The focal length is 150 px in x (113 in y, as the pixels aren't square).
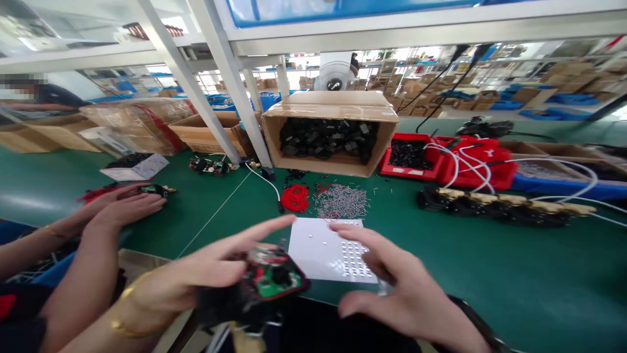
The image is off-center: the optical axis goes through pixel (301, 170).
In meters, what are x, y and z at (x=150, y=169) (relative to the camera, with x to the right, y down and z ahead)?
(-0.637, -0.003, 0.642)

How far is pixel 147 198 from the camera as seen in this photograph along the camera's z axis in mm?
438

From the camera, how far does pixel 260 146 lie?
1.718 ft

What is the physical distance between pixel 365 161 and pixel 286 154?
1.092 feet

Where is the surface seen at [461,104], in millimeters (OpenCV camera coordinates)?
(4318, -2370, 4085)

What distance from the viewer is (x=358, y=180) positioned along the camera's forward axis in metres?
0.547

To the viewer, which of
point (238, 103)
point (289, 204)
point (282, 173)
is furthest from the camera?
point (282, 173)

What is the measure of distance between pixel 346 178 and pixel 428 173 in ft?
0.860

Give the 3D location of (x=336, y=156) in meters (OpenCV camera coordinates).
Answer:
(0.155, -0.082, 0.668)

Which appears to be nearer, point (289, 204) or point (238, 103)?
point (238, 103)

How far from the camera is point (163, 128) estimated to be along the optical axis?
2.256ft

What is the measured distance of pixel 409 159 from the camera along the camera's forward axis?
0.549m

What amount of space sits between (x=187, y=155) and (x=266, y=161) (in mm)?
486

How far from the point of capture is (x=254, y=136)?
48.1 cm

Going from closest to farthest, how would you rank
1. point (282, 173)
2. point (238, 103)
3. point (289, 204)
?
point (238, 103)
point (289, 204)
point (282, 173)

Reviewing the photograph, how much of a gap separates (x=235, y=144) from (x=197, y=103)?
0.224 metres

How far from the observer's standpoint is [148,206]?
0.441 metres

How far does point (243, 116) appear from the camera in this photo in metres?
0.423

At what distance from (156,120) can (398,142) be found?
3.399ft

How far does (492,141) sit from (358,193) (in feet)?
1.652

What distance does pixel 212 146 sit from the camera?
2.431 ft
